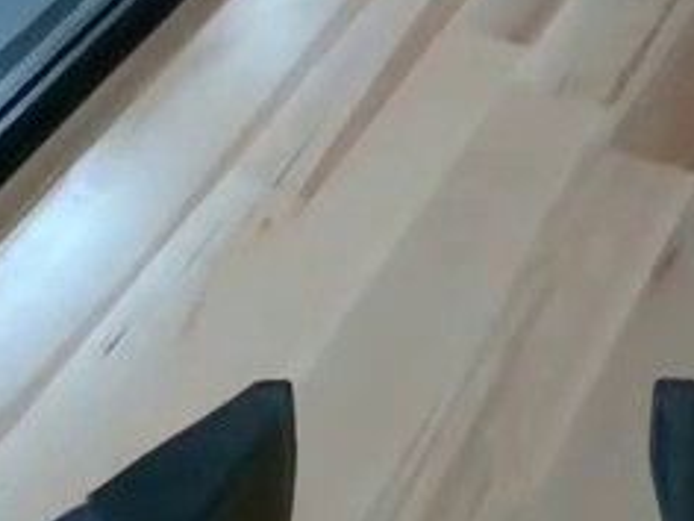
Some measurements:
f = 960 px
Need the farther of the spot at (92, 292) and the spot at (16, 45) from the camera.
spot at (16, 45)

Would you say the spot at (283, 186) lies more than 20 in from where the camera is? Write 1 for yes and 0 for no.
0

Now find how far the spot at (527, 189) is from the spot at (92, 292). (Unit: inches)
6.8

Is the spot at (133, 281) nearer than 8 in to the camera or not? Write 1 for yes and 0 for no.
0

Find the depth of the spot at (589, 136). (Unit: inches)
14.5

